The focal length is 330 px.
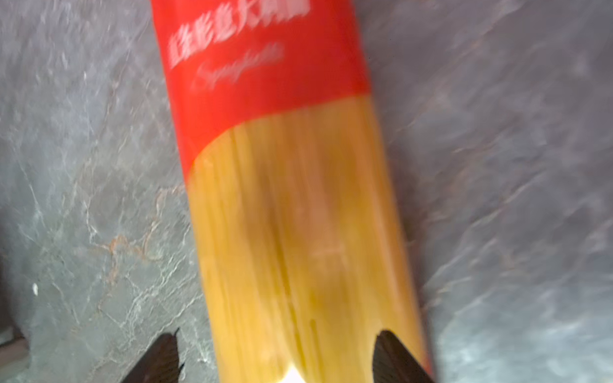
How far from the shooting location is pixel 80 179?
19.9 centimetres

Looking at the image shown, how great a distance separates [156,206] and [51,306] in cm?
12.2

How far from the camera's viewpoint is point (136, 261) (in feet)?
0.608

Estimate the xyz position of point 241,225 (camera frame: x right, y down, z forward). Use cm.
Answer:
(-2.3, 1.1, 11.7)

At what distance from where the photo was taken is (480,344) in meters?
0.125

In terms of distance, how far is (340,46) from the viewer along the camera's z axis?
0.112 metres

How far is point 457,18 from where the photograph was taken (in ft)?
0.389

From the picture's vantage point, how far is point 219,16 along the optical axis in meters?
0.114

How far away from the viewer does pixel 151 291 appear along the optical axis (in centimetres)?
18.2

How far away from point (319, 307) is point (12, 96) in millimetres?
270

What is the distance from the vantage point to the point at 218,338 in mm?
128

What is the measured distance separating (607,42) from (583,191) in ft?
0.137

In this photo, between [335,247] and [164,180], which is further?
[164,180]

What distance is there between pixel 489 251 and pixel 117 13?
0.215 m

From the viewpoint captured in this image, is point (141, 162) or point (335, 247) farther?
point (141, 162)

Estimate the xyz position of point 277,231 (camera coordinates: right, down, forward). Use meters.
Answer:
(-0.010, 0.012, 0.113)

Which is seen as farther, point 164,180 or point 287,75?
point 164,180

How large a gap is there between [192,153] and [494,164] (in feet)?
0.350

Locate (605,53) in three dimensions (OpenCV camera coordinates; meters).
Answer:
(0.087, -0.039, 0.106)

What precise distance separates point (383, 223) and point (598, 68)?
0.076 meters

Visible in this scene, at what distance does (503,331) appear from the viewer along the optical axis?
12.2 cm
